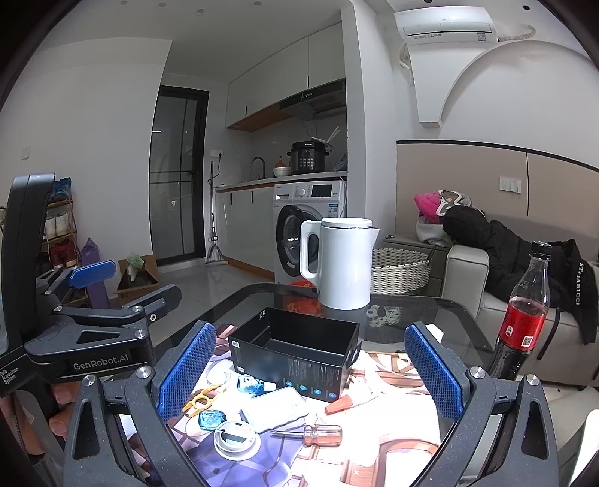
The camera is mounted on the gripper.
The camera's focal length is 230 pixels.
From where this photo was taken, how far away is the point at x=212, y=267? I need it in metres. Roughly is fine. 2.45 metres.
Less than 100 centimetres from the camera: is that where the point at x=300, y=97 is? No.
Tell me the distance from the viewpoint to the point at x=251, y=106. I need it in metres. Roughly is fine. 2.03 metres.
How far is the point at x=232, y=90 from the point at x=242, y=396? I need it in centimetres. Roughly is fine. 315 centimetres.
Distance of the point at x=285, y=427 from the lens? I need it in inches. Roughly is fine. 9 inches.
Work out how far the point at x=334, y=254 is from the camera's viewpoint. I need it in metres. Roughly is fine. 0.56 metres.
